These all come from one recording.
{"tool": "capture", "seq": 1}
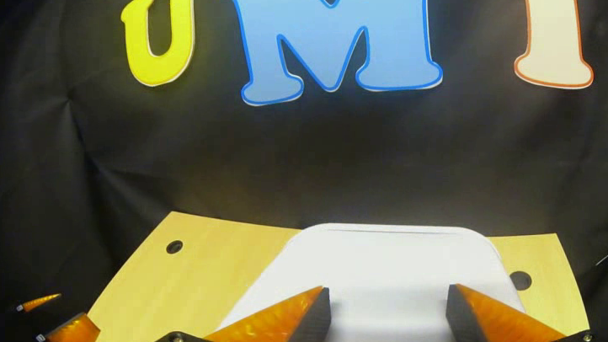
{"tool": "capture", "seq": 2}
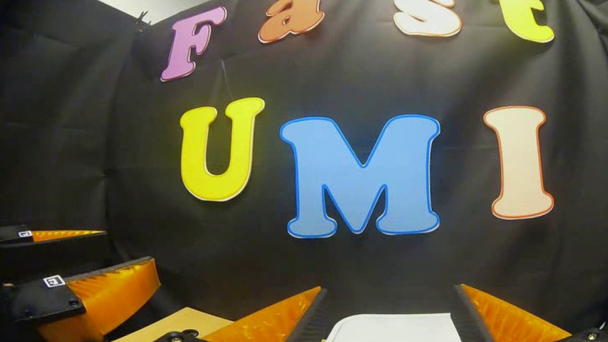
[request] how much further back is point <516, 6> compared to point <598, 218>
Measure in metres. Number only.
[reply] 0.132
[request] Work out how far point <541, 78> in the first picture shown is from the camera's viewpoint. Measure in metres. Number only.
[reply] 0.295
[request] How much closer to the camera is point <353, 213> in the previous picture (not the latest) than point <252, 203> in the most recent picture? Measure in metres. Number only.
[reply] 0.092
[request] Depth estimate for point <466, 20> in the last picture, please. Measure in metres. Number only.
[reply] 0.543
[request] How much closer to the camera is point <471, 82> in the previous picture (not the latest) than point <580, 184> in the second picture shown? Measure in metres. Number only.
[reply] 0.056
